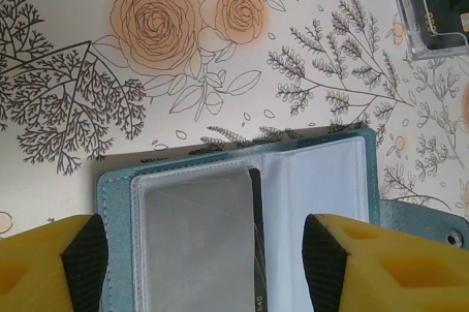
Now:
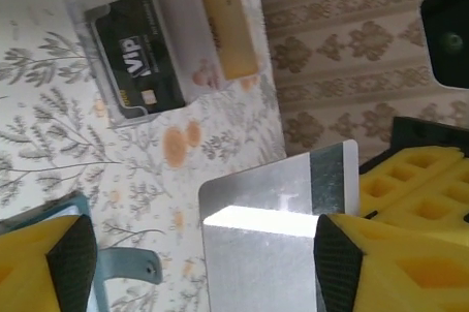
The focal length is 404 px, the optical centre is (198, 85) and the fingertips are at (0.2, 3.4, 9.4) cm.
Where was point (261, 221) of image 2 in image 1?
out of view
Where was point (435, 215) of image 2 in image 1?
out of view
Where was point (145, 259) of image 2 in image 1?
[447, 225]
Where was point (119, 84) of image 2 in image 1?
[428, 4]
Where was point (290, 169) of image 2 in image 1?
out of view
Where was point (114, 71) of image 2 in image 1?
out of view
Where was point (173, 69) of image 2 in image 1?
out of view
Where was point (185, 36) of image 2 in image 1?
out of view
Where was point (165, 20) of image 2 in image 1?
out of view
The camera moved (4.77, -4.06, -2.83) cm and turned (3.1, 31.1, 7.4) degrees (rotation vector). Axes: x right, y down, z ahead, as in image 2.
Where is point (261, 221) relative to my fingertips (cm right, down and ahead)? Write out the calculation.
Same point in image 1: out of view, so can't triangulate
Depth by eye: about 11.1 cm
Right of the camera = (x - centre x) * depth / focal length = (261 - 198) * 11.1 / 404 = 1.7 cm
Down from the camera = (y - centre y) * depth / focal length = (221 - 85) * 11.1 / 404 = 3.7 cm
Offset = (right, down, depth) - fingertips = (1.7, 3.7, 11.1) - (0.2, 3.4, 9.4) = (1.5, 0.3, 1.7) cm
Between the fingers? maybe
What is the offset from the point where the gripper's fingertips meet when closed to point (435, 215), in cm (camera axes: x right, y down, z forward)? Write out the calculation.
Same point in image 1: out of view, so can't triangulate
Depth by eye: about 12.5 cm
Right of the camera = (x - centre x) * depth / focal length = (435 - 198) * 12.5 / 404 = 7.3 cm
Down from the camera = (y - centre y) * depth / focal length = (215 - 85) * 12.5 / 404 = 4.0 cm
Offset = (right, down, depth) - fingertips = (7.3, 4.0, 12.5) - (0.2, 3.4, 9.4) = (7.1, 0.6, 3.1) cm
Between the fingers? no
